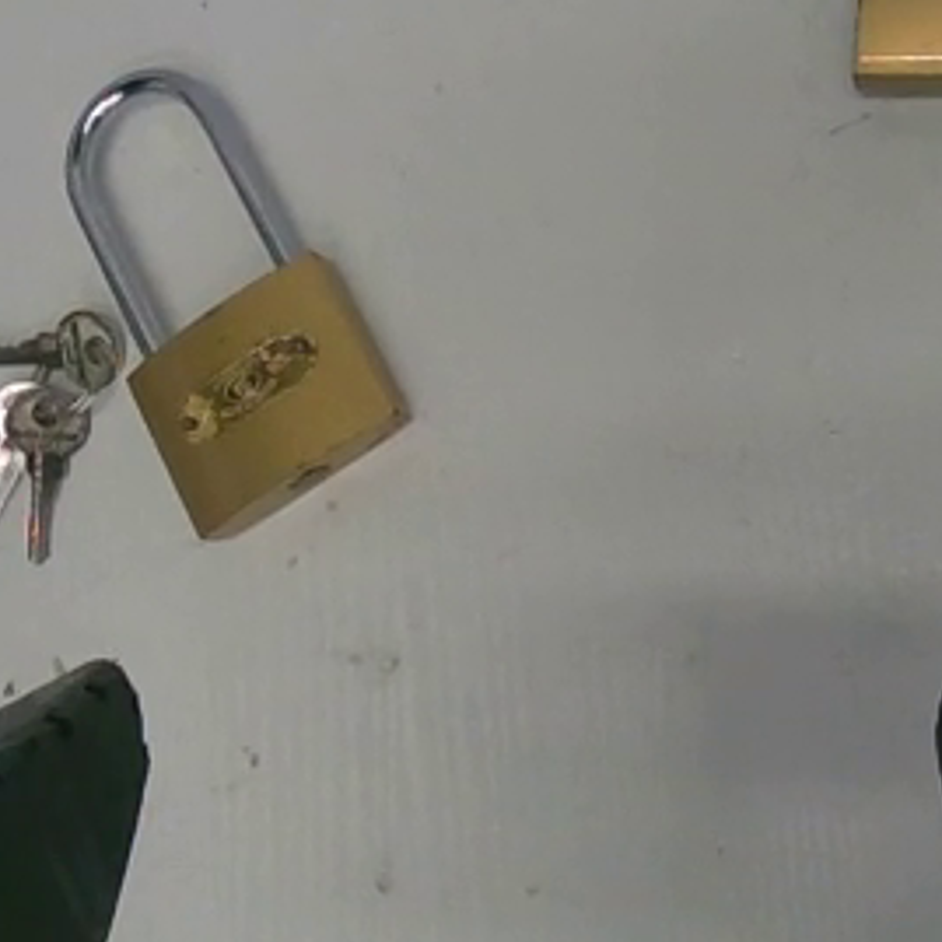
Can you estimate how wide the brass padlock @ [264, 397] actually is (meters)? 0.048 meters
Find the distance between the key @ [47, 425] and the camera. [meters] 0.341 meters
